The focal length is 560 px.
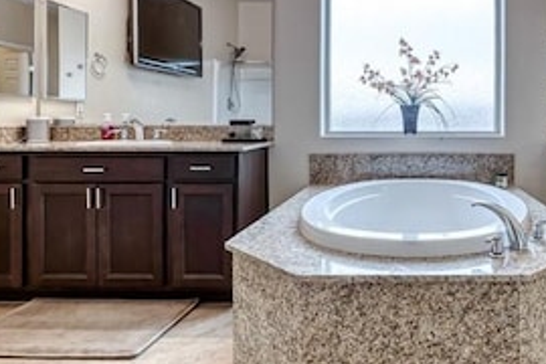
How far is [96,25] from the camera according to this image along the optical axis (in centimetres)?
390

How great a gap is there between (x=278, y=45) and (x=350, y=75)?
0.50 meters

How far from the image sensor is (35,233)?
349cm

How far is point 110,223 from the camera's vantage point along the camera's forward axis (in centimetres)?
339

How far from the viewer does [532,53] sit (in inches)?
126

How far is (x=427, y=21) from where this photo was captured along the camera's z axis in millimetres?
3455

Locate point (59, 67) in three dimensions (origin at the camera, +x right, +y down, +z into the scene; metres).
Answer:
(-1.31, -0.76, 3.97)

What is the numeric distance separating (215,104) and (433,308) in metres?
2.47

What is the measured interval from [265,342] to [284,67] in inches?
82.4

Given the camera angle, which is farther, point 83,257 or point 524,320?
point 83,257

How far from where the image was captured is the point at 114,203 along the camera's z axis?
338 cm

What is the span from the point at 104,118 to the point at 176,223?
1058mm

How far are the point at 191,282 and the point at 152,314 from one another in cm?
24

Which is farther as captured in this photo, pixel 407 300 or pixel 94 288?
pixel 94 288

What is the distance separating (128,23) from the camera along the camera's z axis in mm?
3838

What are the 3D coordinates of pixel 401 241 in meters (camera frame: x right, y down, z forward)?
(0.41, 0.19, 1.75)

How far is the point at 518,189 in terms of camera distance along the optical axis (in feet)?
10.6

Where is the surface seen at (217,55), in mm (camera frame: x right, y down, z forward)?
(-327, -822, 3715)

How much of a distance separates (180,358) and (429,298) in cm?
139

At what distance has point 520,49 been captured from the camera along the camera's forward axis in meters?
3.21

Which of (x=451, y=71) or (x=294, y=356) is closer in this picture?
(x=294, y=356)
